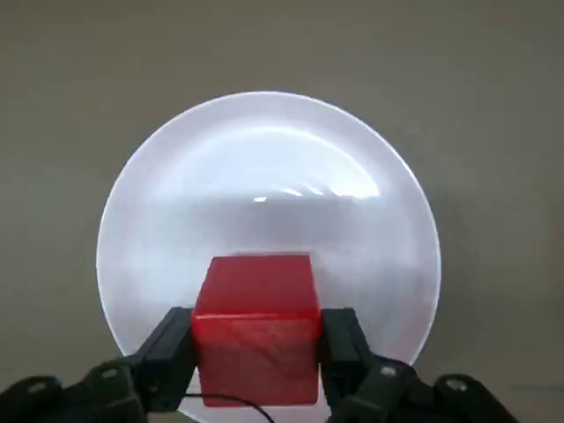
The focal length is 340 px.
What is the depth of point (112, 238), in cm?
19.7
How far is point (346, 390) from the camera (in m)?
0.110
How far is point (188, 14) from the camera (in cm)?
20.2
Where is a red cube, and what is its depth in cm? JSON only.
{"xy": [257, 315], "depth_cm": 12.5}
